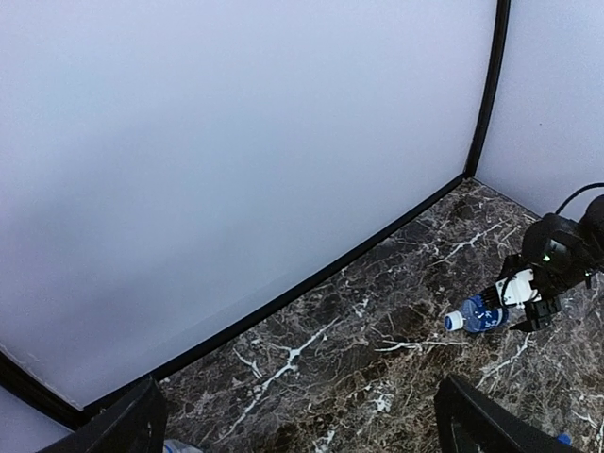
depth to point (x=170, y=104)	304 mm
estimated depth of point (x=59, y=11)	184 mm
depth of point (x=213, y=297)	492 mm
